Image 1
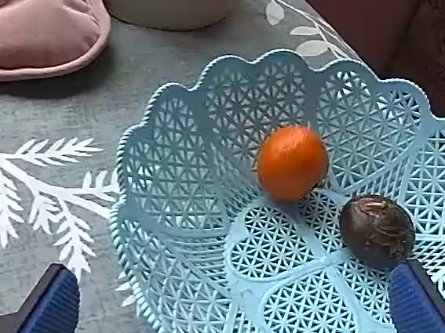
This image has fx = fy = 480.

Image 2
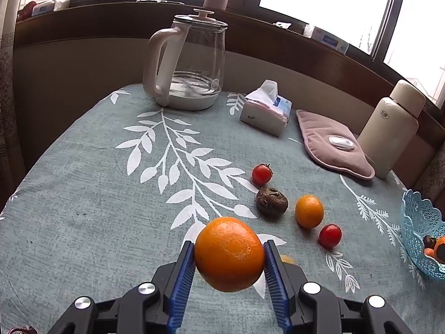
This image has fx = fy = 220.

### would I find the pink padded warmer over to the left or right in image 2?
Right.

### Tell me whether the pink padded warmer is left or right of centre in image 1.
Left.

